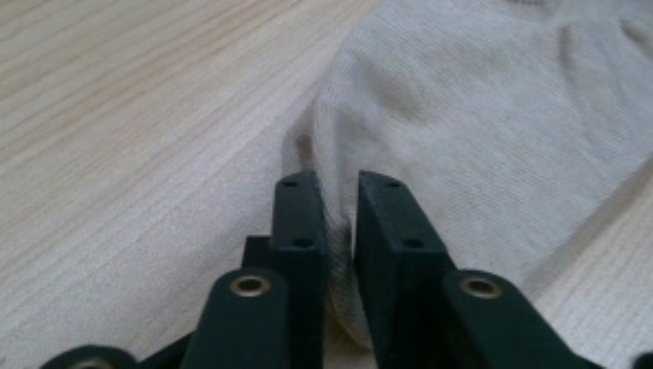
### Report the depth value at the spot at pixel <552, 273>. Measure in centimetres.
12.7 cm

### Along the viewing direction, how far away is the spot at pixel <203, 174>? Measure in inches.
5.4 in

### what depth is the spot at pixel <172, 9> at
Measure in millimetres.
164 mm

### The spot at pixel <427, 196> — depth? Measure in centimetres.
12.4 cm

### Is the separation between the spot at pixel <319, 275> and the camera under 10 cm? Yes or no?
yes

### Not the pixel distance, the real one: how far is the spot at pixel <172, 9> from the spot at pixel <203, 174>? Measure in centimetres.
6.7 cm

